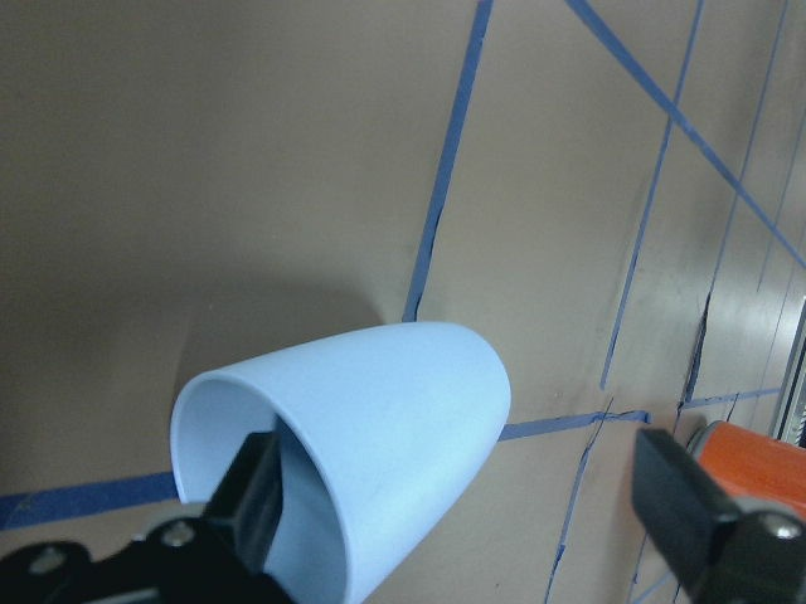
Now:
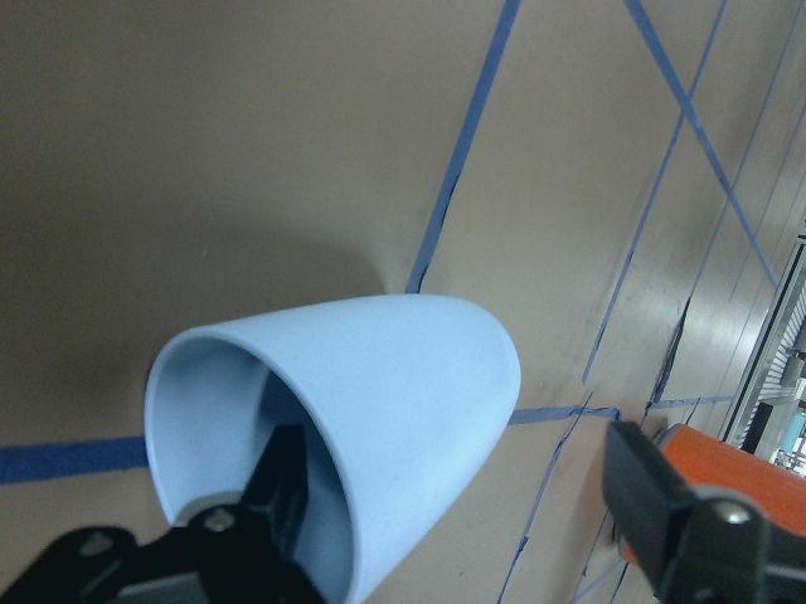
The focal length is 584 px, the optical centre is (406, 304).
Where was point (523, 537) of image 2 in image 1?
[559, 546]
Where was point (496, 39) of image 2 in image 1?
[462, 84]
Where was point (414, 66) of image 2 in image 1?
[385, 120]
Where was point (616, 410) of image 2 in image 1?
[644, 413]
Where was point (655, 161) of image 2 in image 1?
[647, 168]
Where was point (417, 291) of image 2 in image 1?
[412, 319]
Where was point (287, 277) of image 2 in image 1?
[288, 320]
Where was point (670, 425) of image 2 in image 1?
[709, 423]
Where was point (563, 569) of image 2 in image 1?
[609, 577]
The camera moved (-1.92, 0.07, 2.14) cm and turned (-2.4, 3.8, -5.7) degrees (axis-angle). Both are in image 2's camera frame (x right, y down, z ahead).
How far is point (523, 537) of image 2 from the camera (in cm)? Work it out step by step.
In image 1: (559, 546)
Lens distortion: small
Without the rotation = (559, 546) rotated by (2.4, -3.8, 5.7) degrees = (493, 526)
Disparity in x = 493 − 523 = -30 px
Pixels from centre = 493 − 406 = 87 px
Depth = (focal length × move right − pixels from centre × move ahead) / disparity = (584 × (-1.92) − 87 × 2.14) / (-30) = (-1121.28 − 186.18) / (-30) = -1307.46 / (-30) = 43.6 cm
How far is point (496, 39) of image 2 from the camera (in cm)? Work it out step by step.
In image 1: (462, 84)
Lens distortion: small
Without the rotation = (462, 84) rotated by (2.4, -3.8, 5.7) degrees = (447, 62)
Disparity in x = 447 − 496 = -49 px
Pixels from centre = 447 − 406 = 41 px
Depth = (focal length × move right − pixels from centre × move ahead) / disparity = (584 × (-1.92) − 41 × 2.14) / (-49) = (-1121.28 − 87.74) / (-49) = -1209.02 / (-49) = 24.7 cm
